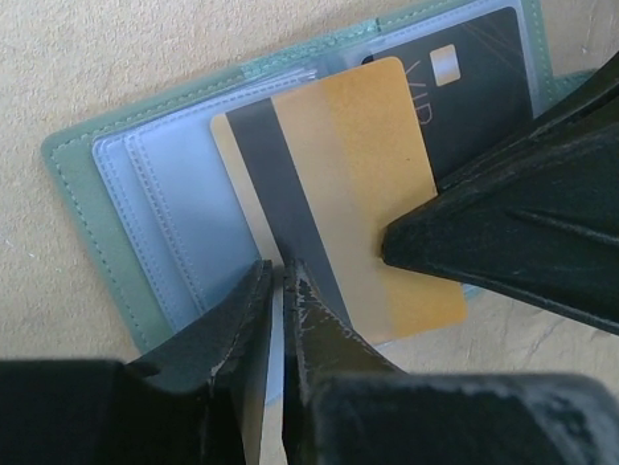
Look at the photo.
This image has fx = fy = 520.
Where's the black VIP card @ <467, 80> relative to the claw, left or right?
right
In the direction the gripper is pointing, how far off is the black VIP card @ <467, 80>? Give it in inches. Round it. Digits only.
2
